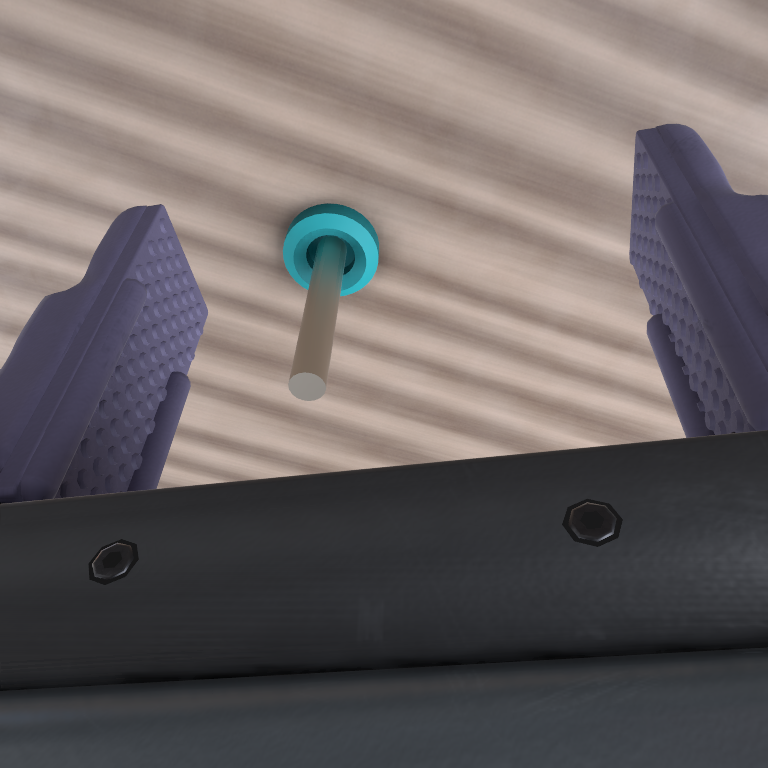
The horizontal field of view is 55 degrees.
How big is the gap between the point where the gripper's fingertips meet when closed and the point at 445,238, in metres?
0.40

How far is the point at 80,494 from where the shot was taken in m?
0.11

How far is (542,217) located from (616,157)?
63 mm

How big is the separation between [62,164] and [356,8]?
232mm

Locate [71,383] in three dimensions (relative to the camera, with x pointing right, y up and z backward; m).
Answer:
(-0.046, 0.000, -0.107)

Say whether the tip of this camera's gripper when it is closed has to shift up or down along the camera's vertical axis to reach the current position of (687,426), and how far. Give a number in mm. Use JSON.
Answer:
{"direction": "down", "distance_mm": 38}

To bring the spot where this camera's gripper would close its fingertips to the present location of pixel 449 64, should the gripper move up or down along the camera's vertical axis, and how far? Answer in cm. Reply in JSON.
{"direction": "up", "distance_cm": 16.8}

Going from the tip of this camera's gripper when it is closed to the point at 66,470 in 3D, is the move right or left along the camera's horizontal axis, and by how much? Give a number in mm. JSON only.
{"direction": "left", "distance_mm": 47}

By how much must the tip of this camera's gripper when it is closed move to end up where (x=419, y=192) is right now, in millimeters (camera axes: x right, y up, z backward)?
(22, 103, -363)

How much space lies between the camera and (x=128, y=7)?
442 millimetres

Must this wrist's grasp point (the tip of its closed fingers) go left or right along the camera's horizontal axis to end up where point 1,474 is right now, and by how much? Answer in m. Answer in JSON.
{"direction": "left", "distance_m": 0.053}

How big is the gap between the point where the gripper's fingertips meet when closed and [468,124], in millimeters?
362

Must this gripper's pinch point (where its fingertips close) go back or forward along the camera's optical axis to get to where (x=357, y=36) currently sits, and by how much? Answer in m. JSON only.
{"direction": "forward", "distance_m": 0.297}

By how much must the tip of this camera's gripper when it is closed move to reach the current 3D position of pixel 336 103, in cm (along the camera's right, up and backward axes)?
(-3.4, 15.1, -32.5)

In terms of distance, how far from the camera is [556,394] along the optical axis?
2.071ft

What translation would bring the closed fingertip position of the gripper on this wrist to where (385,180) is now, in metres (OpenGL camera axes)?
(-0.002, 0.110, -0.358)

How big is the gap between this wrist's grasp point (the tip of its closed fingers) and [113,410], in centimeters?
6.7

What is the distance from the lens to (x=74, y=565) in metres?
0.07

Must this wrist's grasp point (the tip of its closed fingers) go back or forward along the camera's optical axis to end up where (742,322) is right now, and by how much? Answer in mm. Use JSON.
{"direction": "back", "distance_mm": 59}

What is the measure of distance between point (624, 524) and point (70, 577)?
5.0cm
